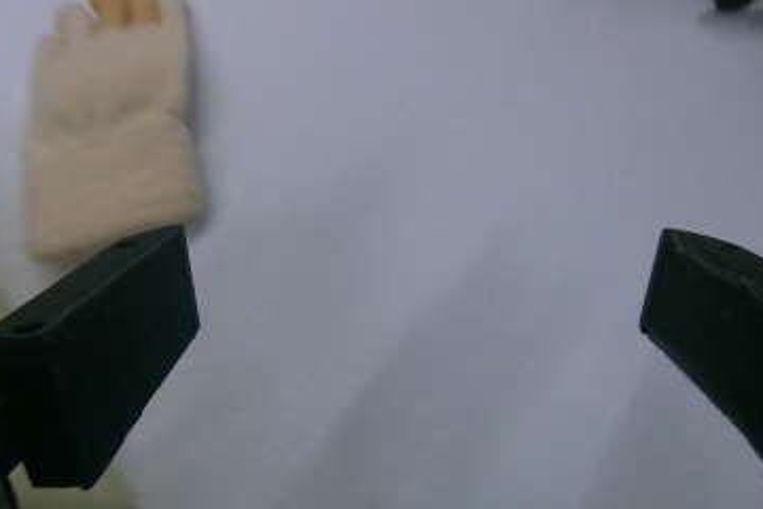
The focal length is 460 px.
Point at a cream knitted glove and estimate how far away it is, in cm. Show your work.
Pixel: (109, 149)
Opposite edges: (26, 131), (189, 131)
Apparent size = 189 - 26 = 163 px
Physical size: about 7.4 cm
Depth = focal length * physical size / apparent size = 460 * 7.4 / 163 = 20.9 cm
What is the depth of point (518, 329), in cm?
16.5
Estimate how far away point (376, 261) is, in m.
0.184
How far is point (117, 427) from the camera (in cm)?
6.3
